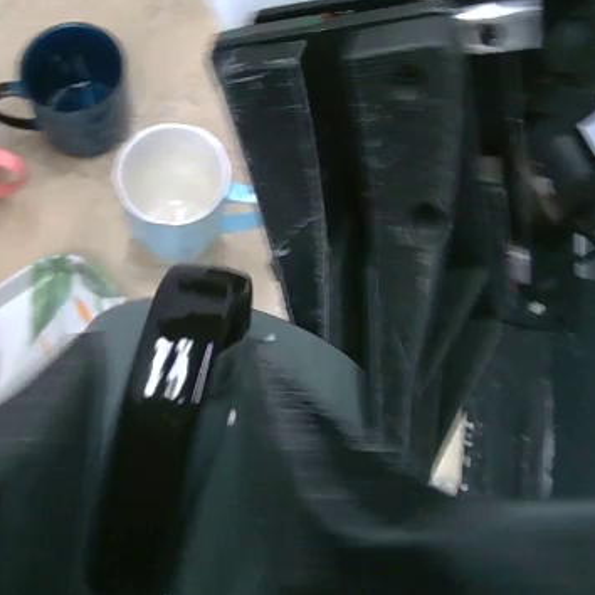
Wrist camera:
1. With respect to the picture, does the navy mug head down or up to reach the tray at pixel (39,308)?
down
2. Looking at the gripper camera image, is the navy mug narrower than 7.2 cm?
no
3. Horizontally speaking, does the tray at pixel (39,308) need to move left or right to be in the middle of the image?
right
